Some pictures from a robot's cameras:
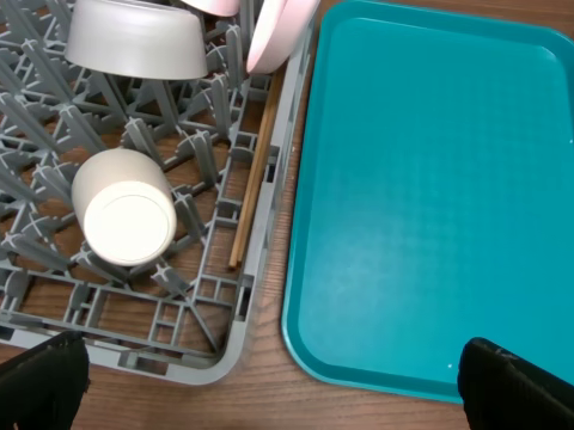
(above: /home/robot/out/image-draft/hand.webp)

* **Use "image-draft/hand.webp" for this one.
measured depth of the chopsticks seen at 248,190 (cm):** 34
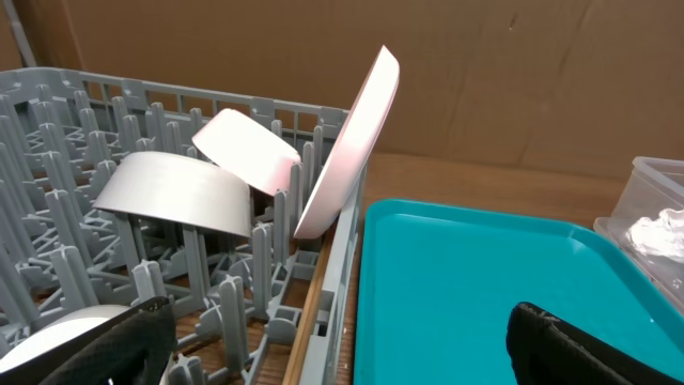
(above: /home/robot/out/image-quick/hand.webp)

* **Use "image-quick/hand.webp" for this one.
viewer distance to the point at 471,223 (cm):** 44
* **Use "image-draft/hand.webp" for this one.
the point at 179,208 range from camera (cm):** 27
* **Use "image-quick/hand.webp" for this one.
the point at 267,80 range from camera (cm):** 57
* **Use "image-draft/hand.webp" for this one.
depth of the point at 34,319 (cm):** 30
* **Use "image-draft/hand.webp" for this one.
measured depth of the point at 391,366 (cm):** 33
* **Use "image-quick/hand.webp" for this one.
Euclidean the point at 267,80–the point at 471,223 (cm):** 39
